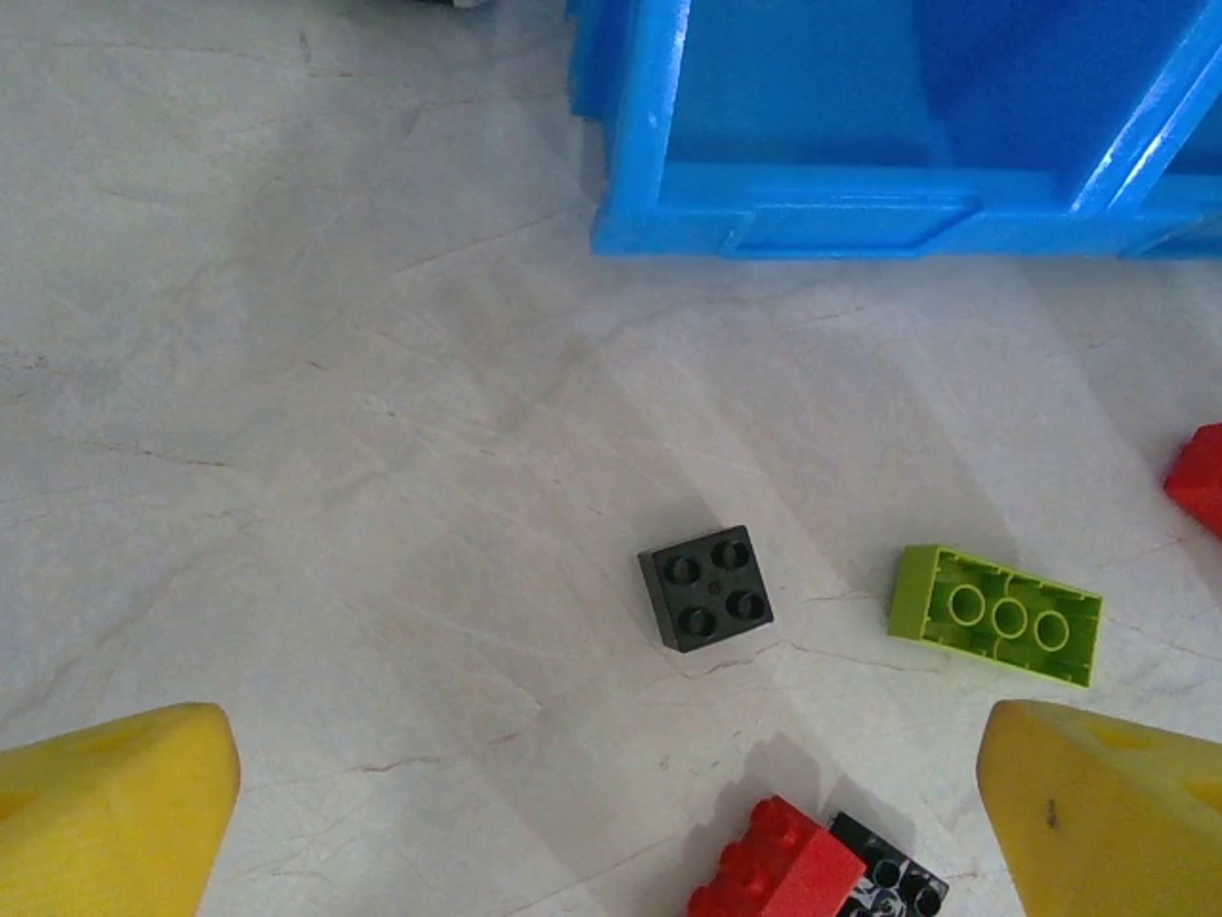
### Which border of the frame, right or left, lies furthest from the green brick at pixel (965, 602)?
left

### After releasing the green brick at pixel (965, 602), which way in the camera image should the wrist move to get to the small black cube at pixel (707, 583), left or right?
left

